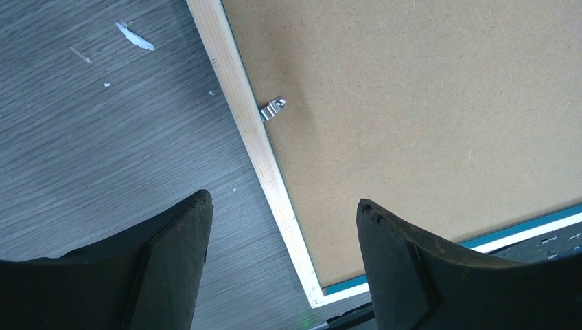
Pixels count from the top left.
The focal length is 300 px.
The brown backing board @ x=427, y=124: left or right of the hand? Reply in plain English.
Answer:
Should be right.
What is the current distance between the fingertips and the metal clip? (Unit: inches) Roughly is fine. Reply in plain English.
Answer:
It measures 3 inches.
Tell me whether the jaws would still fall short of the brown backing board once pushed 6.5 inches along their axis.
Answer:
No
